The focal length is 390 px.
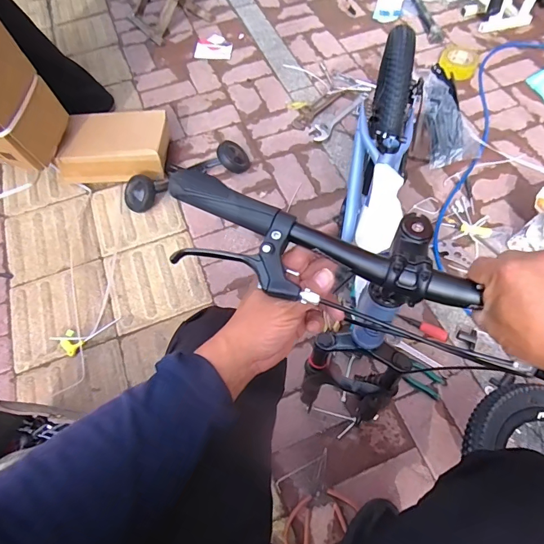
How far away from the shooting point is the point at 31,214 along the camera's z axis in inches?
47.07

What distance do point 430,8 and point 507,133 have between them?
2.724ft

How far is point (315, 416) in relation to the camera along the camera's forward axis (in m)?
0.861

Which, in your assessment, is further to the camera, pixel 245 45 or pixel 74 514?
pixel 245 45

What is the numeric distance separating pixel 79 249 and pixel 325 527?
0.938 m

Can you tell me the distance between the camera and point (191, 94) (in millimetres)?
1463

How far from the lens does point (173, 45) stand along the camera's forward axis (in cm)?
162.2

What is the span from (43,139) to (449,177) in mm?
1238

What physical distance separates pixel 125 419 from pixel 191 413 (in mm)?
57

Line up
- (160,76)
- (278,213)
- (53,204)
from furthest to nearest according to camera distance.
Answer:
(160,76) > (53,204) > (278,213)

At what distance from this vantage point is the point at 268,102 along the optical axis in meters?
1.411

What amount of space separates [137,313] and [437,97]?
117.7cm

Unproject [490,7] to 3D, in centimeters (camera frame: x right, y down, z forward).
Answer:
(84.8, -102.9, 150.7)

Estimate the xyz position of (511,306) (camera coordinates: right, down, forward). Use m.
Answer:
(0.193, 0.028, 0.314)

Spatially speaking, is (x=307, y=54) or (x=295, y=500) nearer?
(x=295, y=500)

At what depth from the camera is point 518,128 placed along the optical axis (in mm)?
1295

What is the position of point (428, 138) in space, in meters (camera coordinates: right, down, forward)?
(0.508, -0.431, 1.256)

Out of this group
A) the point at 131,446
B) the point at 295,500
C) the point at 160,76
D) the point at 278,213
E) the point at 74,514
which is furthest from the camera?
the point at 160,76

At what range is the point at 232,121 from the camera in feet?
4.518

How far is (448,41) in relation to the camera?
5.029 ft

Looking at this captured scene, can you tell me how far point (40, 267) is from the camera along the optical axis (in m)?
1.090

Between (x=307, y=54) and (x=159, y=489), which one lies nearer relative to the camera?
(x=159, y=489)

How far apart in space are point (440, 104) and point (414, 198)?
36.8 cm
